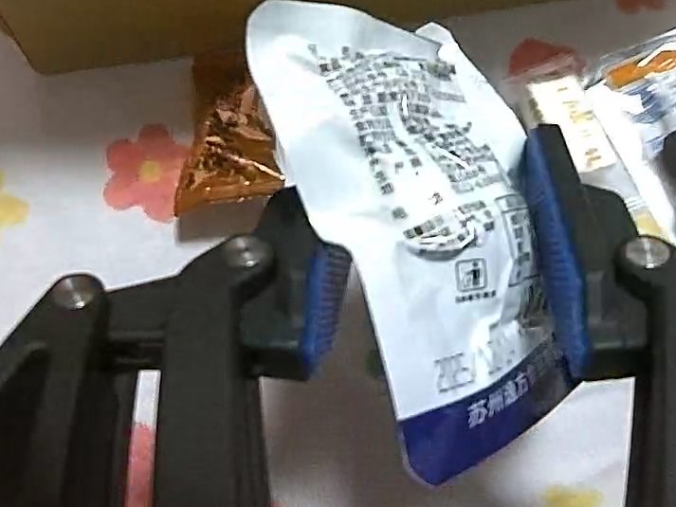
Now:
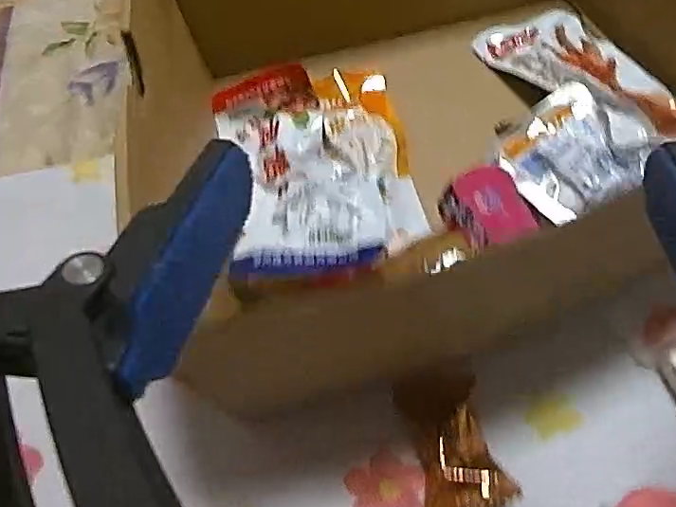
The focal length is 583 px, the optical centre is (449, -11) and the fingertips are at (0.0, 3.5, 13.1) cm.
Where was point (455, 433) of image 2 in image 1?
[235, 103]
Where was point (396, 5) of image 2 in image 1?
out of view
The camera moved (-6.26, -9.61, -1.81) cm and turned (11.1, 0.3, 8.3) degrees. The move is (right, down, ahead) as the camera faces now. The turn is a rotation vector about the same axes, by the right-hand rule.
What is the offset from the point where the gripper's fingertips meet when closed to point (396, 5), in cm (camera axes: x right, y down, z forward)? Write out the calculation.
In image 1: out of view, so can't triangulate
Estimated depth ≈ 38.5 cm
Right of the camera = (x − centre x) × depth / focal length = (396 − 449) × 38.5 / 583 = -3.5 cm
Down from the camera = (y − centre y) × depth / focal length = (5 − (-11)) × 38.5 / 583 = 1.1 cm
Offset = (right, down, depth) − fingertips = (-3.5, 1.1, 38.5) − (0.0, 3.5, 13.1) = (-3.5, -2.4, 25.4) cm
Between the fingers? no
